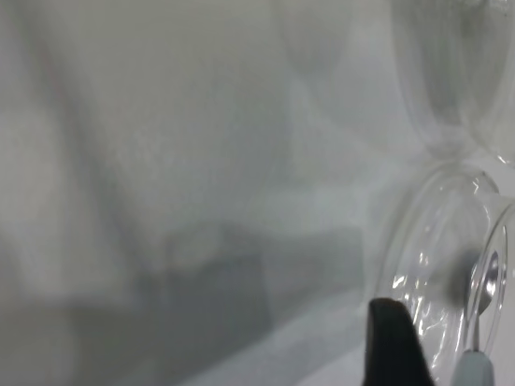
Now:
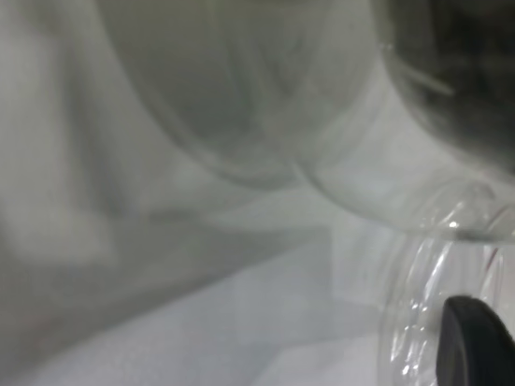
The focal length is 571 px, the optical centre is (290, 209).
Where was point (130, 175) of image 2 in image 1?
[387, 137]
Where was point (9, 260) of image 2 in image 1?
[341, 173]
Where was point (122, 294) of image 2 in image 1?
[375, 213]
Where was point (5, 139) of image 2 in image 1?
[349, 102]
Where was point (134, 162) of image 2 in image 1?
[389, 129]
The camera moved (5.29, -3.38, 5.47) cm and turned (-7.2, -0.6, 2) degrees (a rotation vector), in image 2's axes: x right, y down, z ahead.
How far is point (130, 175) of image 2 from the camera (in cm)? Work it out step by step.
Match in image 1: (387, 137)
Lens distortion: small
With the camera's turn undone = (387, 137) rotated by (7.2, 0.6, -2) degrees = (392, 59)
Parallax in x = 392 - 130 = 262 px
Pixels from centre = 392 - 290 = 102 px
Depth = (focal length * move right - pixels from centre * move ahead) / parallax = (571 * 5.29 - 102 * 5.47) / 262 = (3020.59 - 557.94) / 262 = 2462.65 / 262 = 9.4 cm
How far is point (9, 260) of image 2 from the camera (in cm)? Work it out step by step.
Match in image 1: (341, 173)
Lens distortion: small
With the camera's turn undone = (341, 173) rotated by (7.2, 0.6, -2) degrees = (345, 98)
Parallax in x = 345 - 9 = 336 px
Pixels from centre = 345 - 290 = 55 px
Depth = (focal length * move right - pixels from centre * move ahead) / parallax = (571 * 5.29 - 55 * 5.47) / 336 = (3020.59 - 300.85) / 336 = 2719.74 / 336 = 8.1 cm
